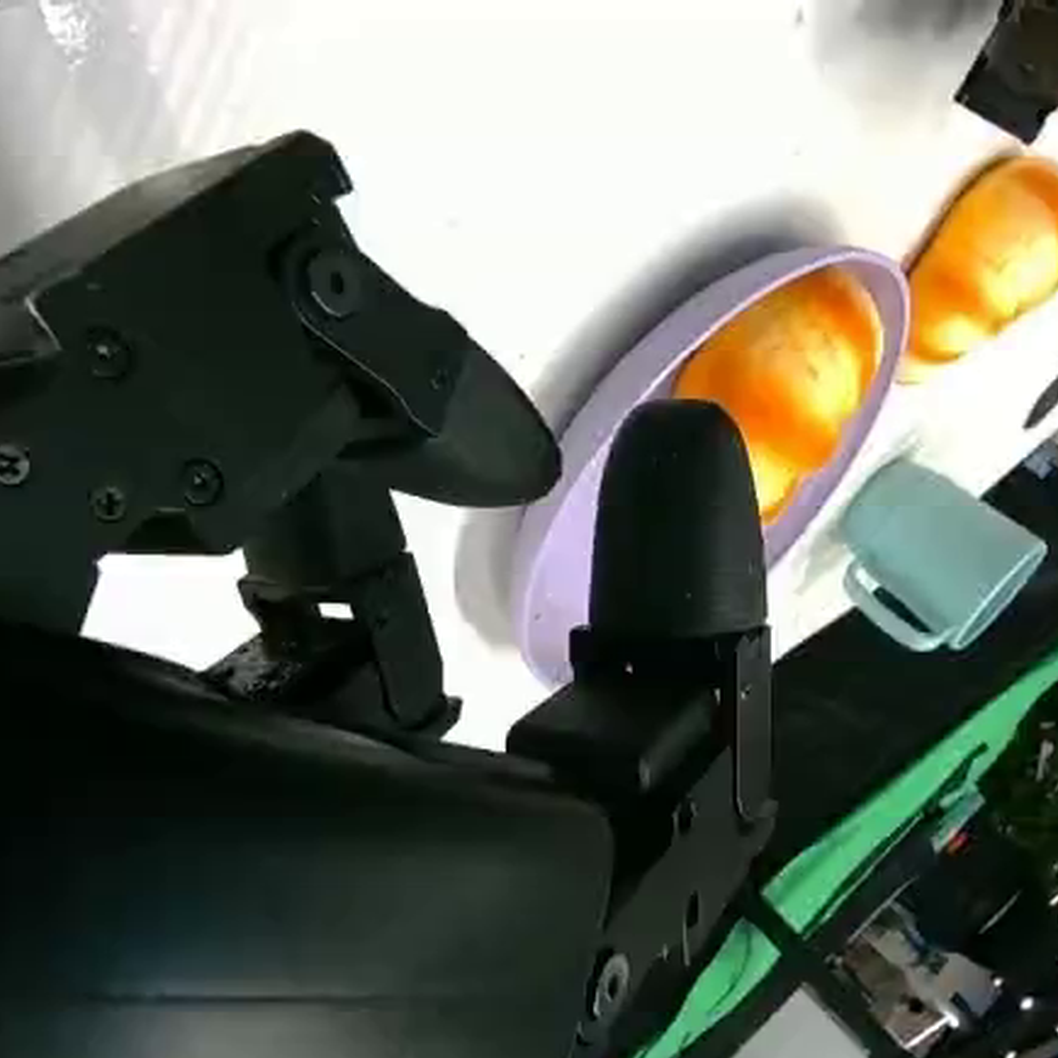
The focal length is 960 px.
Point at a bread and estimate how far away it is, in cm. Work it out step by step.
Location: (1000, 254)
Endpoints: (933, 227), (1039, 306)
Size in pixels = sqrt((1039 - 933)^2 + (306 - 227)^2) = 132 px
True size ≈ 5.7 cm
Distance from the camera = focal length * true size / size in pixels = 960 * 5.7 / 132 = 41.5 cm
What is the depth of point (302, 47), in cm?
16.7
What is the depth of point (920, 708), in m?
0.978
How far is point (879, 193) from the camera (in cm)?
34.1
